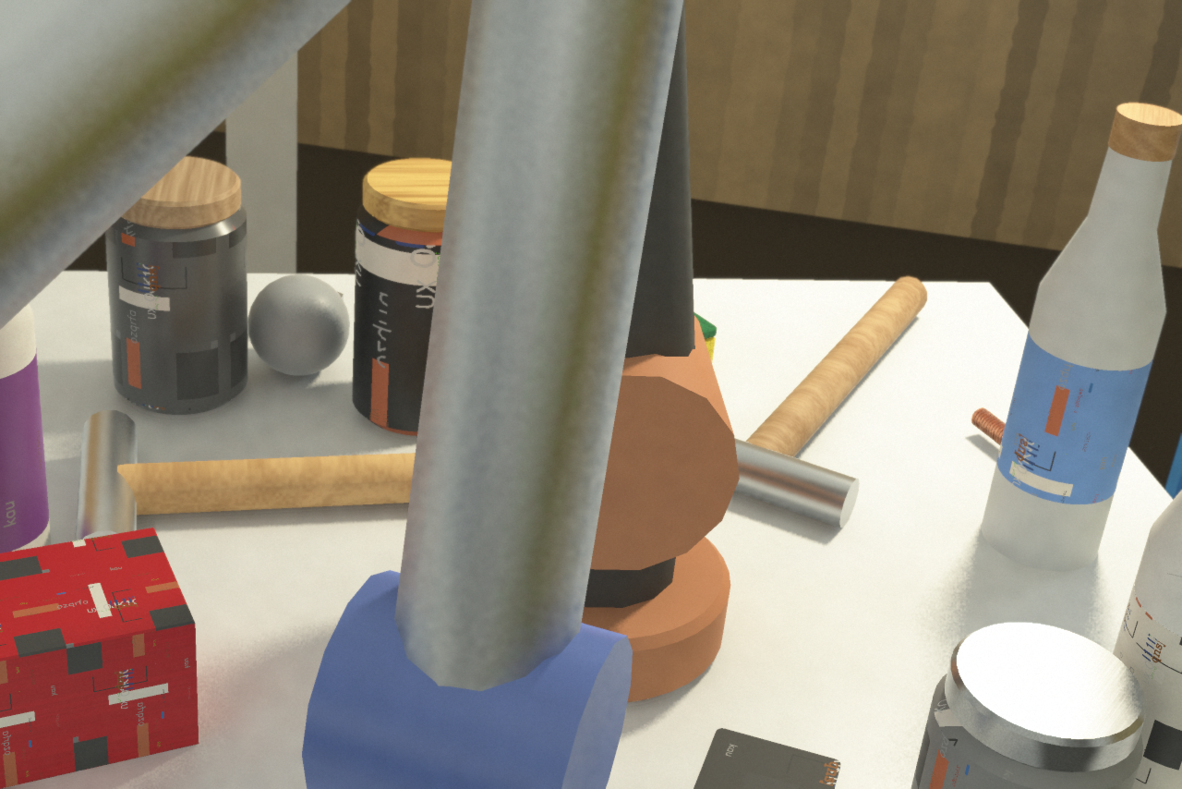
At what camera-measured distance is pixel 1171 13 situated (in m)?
2.92

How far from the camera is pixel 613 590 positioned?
0.72 meters

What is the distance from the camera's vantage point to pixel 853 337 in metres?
1.00

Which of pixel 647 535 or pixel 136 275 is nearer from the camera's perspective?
pixel 647 535

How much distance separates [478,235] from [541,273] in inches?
0.85

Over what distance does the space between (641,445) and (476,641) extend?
17.3 cm

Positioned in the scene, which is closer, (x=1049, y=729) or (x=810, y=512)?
(x=1049, y=729)

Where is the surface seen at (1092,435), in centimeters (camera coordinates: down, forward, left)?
(2.0, 80.7, -24.2)

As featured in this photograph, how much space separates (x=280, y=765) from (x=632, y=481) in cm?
18.1

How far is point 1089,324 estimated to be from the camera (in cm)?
78.2

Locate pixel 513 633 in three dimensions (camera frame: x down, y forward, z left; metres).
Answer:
(0.073, 0.514, 0.024)

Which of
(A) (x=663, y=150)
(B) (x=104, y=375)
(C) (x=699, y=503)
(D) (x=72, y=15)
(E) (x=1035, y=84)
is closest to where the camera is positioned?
(D) (x=72, y=15)

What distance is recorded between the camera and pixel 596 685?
0.52 m

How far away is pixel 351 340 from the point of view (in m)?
0.99

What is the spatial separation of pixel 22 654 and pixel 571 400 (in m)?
0.26

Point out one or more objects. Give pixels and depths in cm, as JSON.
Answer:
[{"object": "hammer", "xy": [814, 406], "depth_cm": 92.6}, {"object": "bottle", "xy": [1086, 359], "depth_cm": 78.9}]

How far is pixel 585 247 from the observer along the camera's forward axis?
477mm

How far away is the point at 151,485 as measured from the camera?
80.1cm
